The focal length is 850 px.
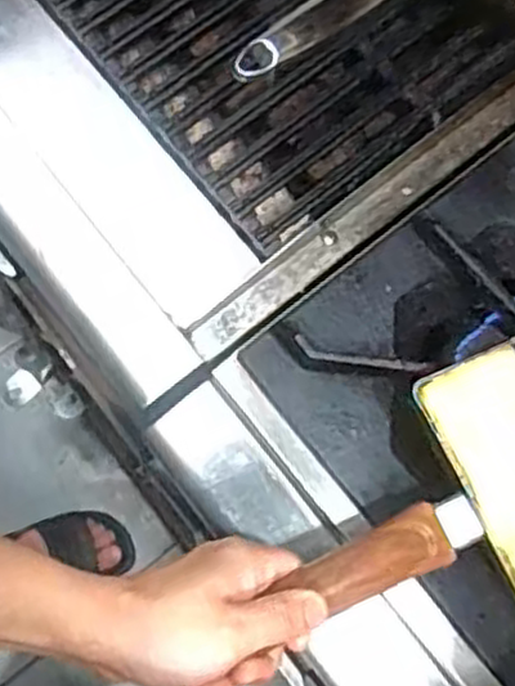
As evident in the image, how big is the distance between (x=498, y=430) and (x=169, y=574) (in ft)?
0.657

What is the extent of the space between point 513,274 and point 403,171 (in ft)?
0.348

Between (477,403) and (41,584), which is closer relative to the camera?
(41,584)

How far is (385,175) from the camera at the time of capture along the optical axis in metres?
0.615

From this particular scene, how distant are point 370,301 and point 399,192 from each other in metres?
0.104

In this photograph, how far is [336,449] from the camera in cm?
54.8

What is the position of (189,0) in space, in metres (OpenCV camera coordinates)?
(-0.049, -0.249, 0.596)

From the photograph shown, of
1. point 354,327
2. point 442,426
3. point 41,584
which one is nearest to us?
point 41,584

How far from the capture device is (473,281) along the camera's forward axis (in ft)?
1.894

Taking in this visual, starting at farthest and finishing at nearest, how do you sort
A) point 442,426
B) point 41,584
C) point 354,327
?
point 354,327
point 442,426
point 41,584

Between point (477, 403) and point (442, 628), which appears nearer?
point (477, 403)

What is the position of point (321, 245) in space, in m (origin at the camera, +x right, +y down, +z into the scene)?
(0.045, -0.070, 0.604)

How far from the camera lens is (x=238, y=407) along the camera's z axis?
21.79 inches

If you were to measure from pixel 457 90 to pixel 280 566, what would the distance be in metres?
0.350

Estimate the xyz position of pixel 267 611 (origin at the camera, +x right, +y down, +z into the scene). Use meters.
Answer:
(0.004, 0.128, 0.434)

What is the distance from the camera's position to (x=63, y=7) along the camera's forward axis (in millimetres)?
599

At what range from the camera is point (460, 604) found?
53.3 centimetres

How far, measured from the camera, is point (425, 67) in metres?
0.599

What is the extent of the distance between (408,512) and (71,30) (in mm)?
401

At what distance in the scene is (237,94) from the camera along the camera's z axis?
58.7 cm

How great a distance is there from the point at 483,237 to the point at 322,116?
14.0 cm

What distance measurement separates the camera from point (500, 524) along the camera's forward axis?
1.602 feet

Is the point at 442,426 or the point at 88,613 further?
the point at 442,426
